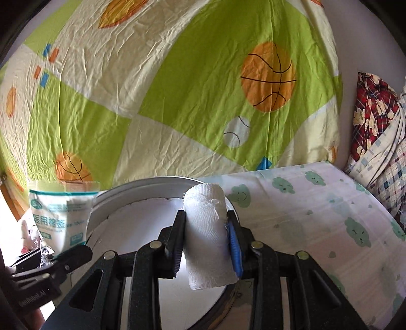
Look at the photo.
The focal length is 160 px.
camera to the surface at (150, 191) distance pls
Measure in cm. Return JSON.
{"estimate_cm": 28.4}

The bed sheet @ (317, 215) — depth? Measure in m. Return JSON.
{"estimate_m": 0.205}

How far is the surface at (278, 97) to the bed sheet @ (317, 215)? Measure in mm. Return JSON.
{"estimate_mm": 253}

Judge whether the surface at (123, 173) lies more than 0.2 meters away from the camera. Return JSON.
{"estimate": true}

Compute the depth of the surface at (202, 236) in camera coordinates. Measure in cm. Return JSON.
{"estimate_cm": 9.6}

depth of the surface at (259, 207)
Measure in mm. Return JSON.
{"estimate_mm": 256}

